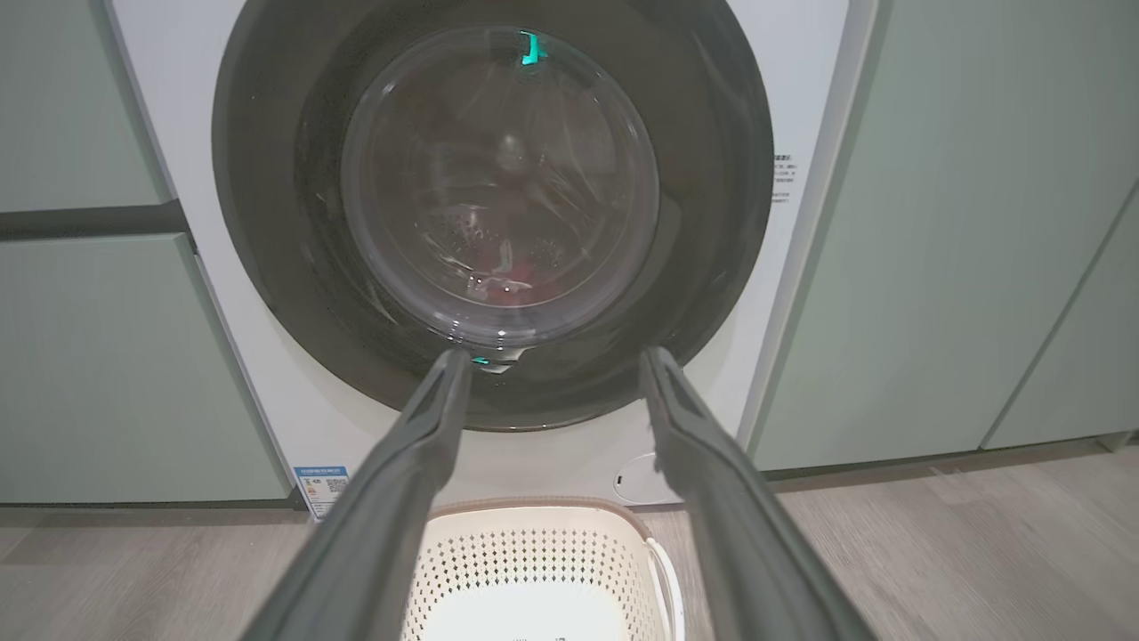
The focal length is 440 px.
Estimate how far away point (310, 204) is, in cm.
38.8
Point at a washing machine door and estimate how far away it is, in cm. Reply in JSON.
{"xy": [495, 214], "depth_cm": 45.0}
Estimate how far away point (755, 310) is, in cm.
49.8
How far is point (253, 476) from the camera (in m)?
0.574
